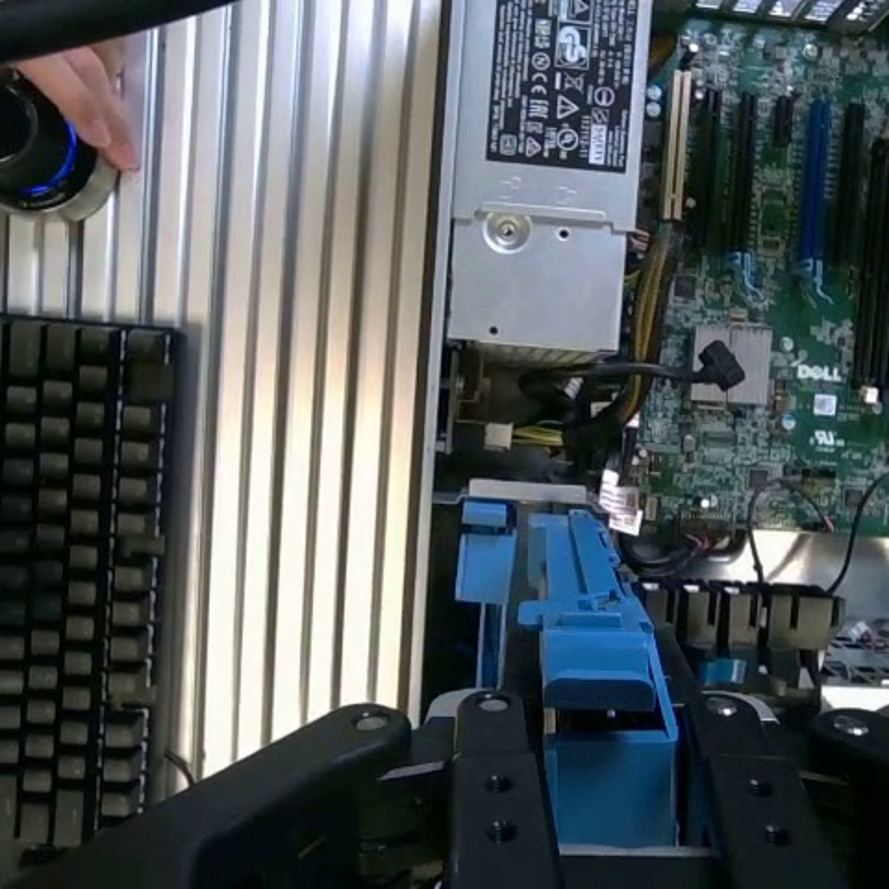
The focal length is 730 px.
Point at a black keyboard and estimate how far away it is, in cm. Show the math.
Location: (56, 406)
Endpoints: (35, 846), (59, 322)
Span in the image = sqrt((59 - 35)^2 + (846 - 322)^2) = 525 px
Real span: about 29.3 cm
Depth = focal length * real span / span in the image = 730 * 29.3 / 525 = 40.7 cm
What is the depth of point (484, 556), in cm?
28.1
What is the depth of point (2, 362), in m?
0.388
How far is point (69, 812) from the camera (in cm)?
40.1
